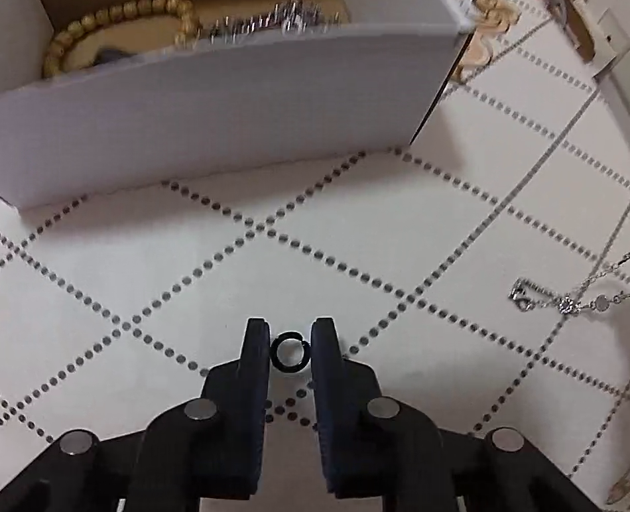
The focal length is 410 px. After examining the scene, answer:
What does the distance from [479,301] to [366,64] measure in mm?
100

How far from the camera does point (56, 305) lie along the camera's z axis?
13.4 cm

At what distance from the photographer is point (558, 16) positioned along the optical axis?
554 mm

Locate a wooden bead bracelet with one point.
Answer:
[114, 16]

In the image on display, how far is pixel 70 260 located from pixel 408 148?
149 millimetres

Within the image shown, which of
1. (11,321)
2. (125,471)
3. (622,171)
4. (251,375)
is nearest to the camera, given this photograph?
(125,471)

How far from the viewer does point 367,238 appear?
0.156 metres

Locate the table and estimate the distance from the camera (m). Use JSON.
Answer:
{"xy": [152, 278], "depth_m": 0.142}

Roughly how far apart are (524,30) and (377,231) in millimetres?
183

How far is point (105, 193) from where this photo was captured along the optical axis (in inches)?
5.87

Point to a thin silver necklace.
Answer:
(602, 303)

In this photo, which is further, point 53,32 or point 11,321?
point 53,32

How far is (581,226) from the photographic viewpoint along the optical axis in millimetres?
169

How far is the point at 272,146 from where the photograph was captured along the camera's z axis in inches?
5.74

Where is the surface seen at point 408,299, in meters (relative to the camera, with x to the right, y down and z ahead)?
(0.035, 0.017, 0.150)

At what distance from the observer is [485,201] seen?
0.166 metres

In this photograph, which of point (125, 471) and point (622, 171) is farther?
point (622, 171)

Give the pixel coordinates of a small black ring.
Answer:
[289, 352]

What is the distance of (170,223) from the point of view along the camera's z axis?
14.9 centimetres

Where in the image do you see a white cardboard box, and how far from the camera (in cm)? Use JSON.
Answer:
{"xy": [185, 105], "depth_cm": 11.1}

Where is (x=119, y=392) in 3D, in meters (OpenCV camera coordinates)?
(-0.069, 0.051, 0.128)

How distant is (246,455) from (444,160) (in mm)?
145
